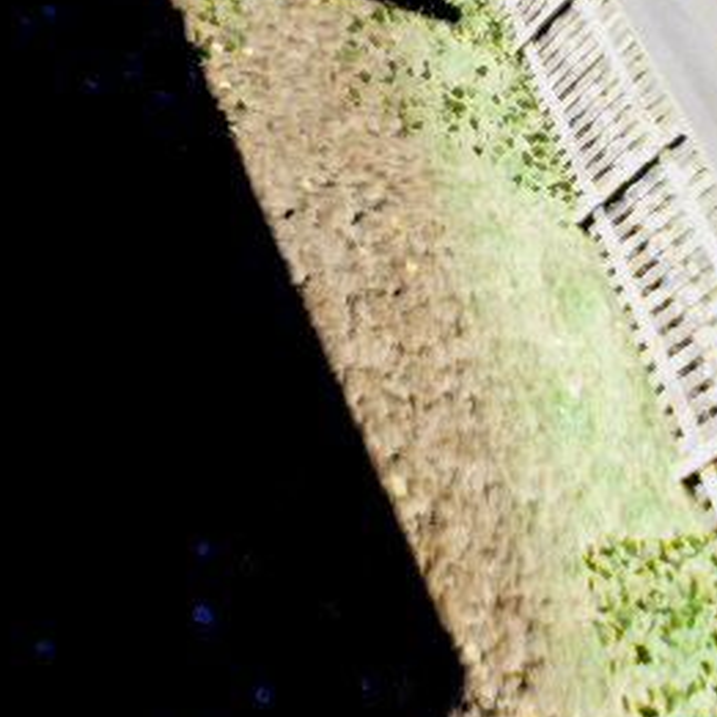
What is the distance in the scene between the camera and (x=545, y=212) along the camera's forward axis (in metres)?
7.58

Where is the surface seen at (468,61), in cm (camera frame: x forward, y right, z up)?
(843, 111, 300)

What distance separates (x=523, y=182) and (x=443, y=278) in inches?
81.1

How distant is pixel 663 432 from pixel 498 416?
5.84 ft

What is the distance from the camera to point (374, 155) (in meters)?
6.44

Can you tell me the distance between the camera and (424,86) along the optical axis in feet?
24.8

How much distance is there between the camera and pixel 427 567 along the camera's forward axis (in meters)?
4.66

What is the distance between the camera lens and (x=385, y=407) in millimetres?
5083

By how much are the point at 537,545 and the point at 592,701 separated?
2.65ft

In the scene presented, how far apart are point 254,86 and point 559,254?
9.66 feet

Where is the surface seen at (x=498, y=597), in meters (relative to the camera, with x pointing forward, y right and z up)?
(4.83, 0.75, -1.18)

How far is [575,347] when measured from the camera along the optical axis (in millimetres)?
6631

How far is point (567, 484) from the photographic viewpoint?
18.6 feet

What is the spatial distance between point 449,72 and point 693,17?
11226mm

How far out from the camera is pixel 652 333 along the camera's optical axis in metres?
6.88

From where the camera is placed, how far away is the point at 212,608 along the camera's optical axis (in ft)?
12.8

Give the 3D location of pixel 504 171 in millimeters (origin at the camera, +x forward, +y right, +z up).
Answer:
(7548, 1302, 1669)
